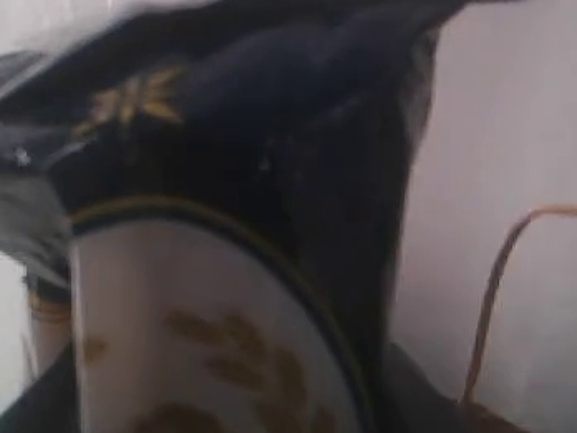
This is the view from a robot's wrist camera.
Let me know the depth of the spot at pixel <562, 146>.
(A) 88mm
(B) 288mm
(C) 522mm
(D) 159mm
(C)
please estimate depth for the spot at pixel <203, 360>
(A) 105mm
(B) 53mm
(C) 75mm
(C)
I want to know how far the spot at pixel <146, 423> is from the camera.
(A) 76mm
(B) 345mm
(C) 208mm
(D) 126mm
(A)
